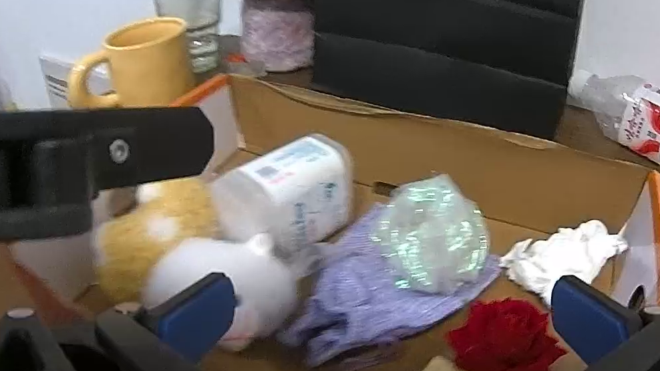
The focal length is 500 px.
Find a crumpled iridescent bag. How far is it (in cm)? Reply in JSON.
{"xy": [434, 234], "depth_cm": 26.3}
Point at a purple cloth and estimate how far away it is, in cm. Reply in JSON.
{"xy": [381, 295], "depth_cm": 26.0}
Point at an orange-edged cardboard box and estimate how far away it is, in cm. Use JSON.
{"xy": [461, 141], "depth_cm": 32.9}
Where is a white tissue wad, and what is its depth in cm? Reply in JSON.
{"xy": [561, 255], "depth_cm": 28.0}
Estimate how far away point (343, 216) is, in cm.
32.3
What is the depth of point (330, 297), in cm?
25.6
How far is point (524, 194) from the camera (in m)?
0.331
